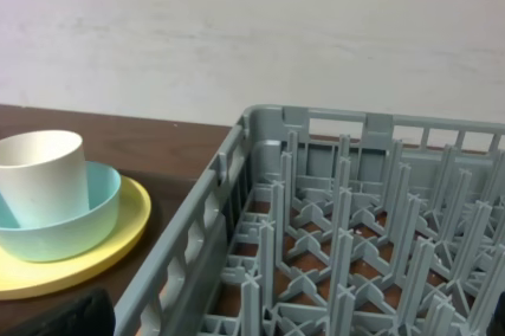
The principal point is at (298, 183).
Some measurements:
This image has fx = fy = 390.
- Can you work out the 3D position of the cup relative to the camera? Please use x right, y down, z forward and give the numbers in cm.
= (-20.4, -0.7, 31.0)
